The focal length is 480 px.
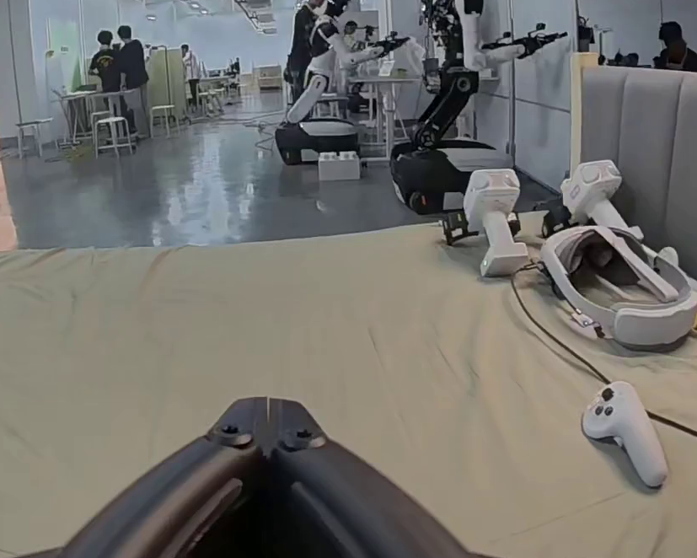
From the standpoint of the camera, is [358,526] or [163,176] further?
[163,176]

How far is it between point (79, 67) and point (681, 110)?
7.547m

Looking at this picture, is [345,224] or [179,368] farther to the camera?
[345,224]

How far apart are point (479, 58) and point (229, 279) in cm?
211.0

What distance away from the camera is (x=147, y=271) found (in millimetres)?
880

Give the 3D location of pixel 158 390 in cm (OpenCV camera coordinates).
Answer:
(-22.8, 14.5, 55.4)

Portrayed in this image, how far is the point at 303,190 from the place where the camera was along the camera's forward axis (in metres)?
3.331

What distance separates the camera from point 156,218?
2.896m

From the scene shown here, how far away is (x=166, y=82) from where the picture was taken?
5.979 metres

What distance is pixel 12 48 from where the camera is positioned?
199.10 inches

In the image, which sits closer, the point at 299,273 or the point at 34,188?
the point at 299,273

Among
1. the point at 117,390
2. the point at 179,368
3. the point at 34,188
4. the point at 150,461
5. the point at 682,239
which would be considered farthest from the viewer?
the point at 34,188

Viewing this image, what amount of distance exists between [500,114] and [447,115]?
1.166 m

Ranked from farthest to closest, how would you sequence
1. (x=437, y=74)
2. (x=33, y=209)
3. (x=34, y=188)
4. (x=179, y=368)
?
(x=34, y=188) → (x=33, y=209) → (x=437, y=74) → (x=179, y=368)

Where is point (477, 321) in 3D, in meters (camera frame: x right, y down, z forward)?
(0.192, 0.066, 0.703)

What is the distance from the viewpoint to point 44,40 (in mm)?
5299

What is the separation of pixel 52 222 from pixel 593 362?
3307mm

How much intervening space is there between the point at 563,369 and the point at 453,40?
2352mm

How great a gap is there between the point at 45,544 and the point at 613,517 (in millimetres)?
501

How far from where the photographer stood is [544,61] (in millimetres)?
2665

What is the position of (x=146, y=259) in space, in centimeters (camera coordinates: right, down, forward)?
(-42.2, -3.3, 94.5)

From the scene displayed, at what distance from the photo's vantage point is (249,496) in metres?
0.088

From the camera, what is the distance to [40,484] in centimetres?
38.9
